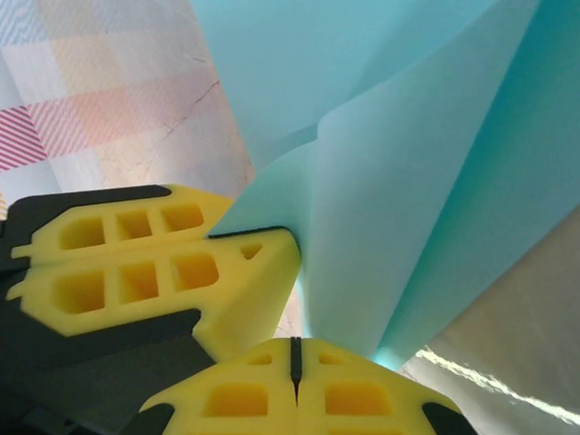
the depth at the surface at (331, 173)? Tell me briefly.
8.4 centimeters or so.
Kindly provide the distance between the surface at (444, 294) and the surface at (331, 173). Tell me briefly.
About 3.3 centimeters, straight-line.
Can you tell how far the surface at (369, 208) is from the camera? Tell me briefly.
About 8.1 centimeters.
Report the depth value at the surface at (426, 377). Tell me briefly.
Depth: 9.3 centimeters.
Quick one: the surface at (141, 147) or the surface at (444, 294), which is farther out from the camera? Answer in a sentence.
The surface at (141, 147) is farther.
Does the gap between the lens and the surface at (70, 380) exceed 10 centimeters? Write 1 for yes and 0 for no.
0
